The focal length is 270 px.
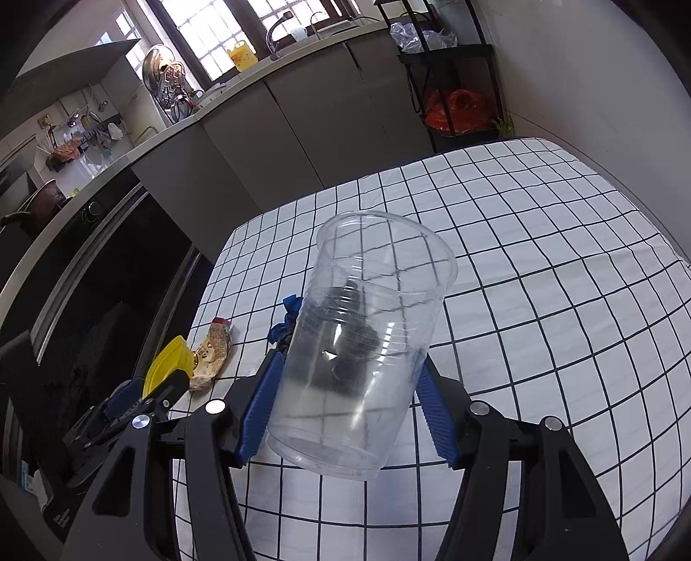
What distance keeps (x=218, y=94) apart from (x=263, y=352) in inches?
60.40

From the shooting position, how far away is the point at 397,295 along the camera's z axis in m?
0.103

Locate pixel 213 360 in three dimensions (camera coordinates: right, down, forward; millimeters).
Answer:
(-168, 82, 298)

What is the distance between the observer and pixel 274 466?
194 mm

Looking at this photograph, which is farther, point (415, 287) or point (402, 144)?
point (402, 144)

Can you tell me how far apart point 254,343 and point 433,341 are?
7.99 inches

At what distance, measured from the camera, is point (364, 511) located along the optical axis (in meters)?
0.145

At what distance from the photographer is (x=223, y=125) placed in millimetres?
896

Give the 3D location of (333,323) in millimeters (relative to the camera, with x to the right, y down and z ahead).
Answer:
(-5, 11, 102)

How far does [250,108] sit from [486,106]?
2.923 feet

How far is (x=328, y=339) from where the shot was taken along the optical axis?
0.101 meters

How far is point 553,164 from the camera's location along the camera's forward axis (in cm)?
28.0

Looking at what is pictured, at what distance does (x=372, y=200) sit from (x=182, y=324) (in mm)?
652

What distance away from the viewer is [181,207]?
75.3cm

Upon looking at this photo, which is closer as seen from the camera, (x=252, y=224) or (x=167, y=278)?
(x=252, y=224)

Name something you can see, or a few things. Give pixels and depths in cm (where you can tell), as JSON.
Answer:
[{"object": "snack wrapper", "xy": [212, 358], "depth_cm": 29.8}, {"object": "clear plastic cup", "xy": [359, 345]}]

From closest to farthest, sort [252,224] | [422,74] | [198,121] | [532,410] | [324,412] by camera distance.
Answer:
[324,412] → [532,410] → [252,224] → [422,74] → [198,121]

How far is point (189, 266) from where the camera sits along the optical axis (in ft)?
2.493
